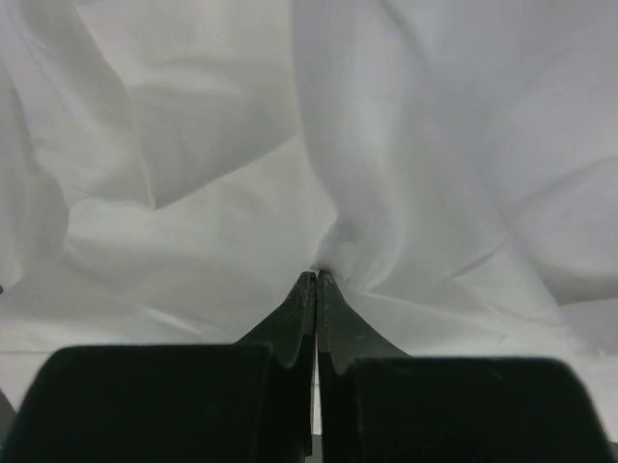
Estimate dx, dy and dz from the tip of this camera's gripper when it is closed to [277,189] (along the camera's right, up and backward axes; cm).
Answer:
(-1.6, 3.6, -0.3)

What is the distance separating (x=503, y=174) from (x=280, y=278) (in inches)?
3.96

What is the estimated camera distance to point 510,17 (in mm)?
121

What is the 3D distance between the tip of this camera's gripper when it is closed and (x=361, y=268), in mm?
23

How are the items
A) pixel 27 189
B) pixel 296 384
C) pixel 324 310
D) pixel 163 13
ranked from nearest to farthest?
1. pixel 296 384
2. pixel 324 310
3. pixel 163 13
4. pixel 27 189

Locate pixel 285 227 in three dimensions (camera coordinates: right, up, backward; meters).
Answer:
(-0.012, 0.002, -0.159)

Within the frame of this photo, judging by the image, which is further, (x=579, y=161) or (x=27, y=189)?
(x=27, y=189)

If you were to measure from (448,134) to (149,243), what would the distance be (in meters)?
0.129

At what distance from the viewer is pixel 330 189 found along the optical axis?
0.148 m

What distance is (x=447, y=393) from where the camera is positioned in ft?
0.103

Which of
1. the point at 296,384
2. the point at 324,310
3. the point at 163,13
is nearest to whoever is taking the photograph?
the point at 296,384

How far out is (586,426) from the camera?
30 millimetres

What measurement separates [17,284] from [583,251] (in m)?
0.254

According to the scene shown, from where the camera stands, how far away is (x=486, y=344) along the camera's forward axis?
0.559 feet

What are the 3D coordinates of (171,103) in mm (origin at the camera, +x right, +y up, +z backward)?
(-52, 47, -136)

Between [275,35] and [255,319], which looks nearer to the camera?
[275,35]

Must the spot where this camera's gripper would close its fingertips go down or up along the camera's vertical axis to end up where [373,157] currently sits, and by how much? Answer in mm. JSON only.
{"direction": "up", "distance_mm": 47}

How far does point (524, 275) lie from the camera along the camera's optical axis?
0.157 meters

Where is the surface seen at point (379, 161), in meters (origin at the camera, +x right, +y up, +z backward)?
(0.025, 0.026, -0.141)

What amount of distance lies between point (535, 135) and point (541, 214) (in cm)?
3.3

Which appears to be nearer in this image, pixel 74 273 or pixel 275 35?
pixel 275 35

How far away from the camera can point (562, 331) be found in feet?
0.550

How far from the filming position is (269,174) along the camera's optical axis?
150mm

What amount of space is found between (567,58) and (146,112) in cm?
14.8

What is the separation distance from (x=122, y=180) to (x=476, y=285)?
0.151m

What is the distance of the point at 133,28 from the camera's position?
12.6 centimetres

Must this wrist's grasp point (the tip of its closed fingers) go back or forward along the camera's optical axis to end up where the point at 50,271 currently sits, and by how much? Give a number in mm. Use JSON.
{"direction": "forward", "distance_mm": 22}
